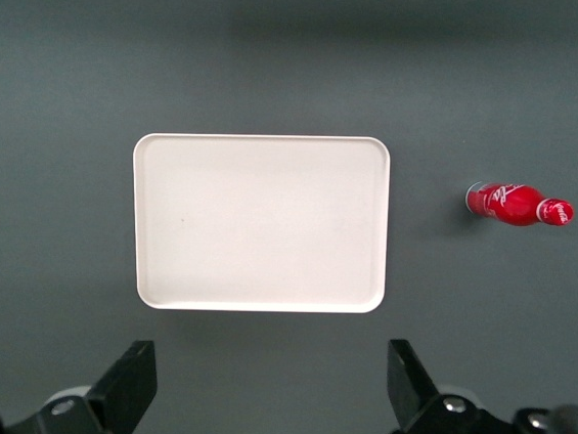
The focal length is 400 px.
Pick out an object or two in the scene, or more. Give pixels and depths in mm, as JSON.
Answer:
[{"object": "coke bottle", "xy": [518, 204], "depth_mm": 451}, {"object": "tray", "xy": [156, 221], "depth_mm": 594}]

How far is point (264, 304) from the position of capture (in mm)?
614

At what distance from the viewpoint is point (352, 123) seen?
578 millimetres

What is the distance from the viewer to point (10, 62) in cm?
56.6

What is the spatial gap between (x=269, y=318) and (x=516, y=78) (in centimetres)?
51.3

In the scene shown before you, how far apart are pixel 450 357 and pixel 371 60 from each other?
0.469 m

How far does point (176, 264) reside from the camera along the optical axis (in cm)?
60.2

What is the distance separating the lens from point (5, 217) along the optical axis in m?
0.589

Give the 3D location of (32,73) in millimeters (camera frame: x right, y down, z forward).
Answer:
(-373, -209, 568)

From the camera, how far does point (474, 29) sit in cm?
56.0

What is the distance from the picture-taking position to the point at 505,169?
0.581 meters

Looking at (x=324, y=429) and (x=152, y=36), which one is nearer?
(x=152, y=36)

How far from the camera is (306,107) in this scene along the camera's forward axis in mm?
575

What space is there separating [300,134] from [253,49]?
14.0 cm

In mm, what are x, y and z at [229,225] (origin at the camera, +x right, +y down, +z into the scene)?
(-89, 13, 597)

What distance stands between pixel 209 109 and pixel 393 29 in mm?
291
